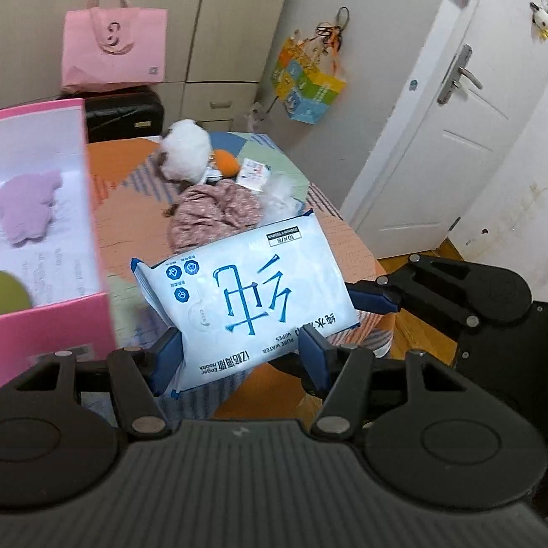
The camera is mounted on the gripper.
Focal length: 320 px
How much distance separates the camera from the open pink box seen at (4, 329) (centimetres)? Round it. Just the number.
14

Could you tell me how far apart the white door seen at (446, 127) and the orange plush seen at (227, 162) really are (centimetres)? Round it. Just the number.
87

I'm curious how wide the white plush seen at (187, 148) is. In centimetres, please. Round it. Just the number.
7

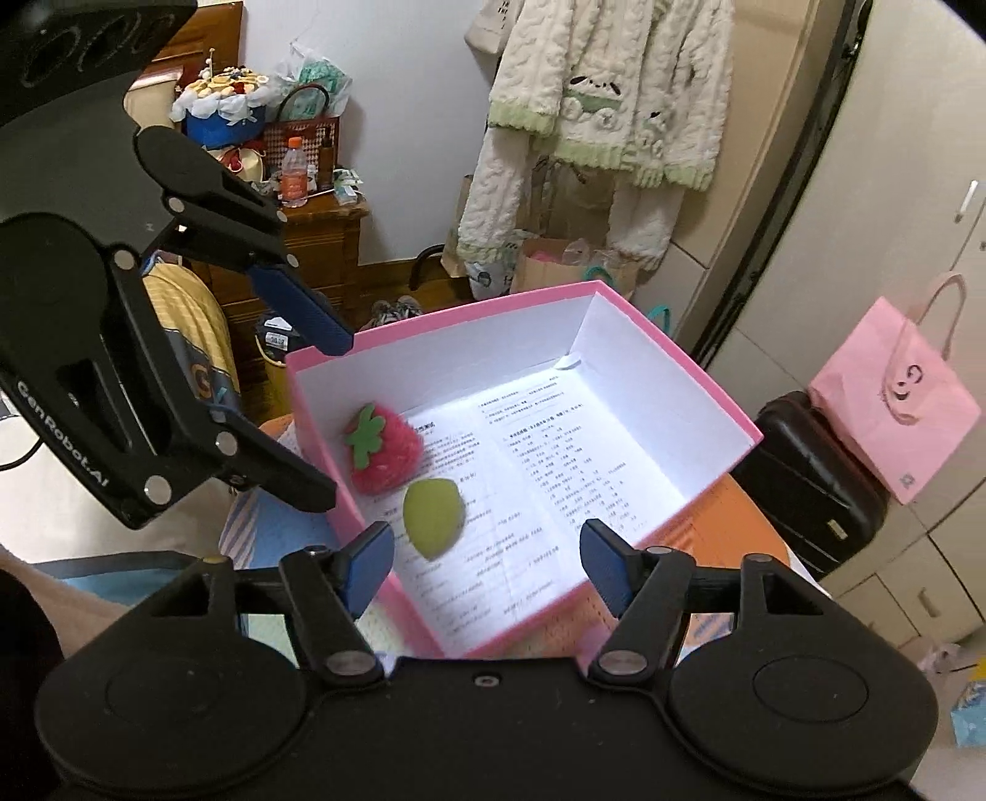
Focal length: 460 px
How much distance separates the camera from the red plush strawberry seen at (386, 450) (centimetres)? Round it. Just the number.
32

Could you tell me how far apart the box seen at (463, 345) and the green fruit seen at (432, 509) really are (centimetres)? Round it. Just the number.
13

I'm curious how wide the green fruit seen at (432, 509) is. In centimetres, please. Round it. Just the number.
4

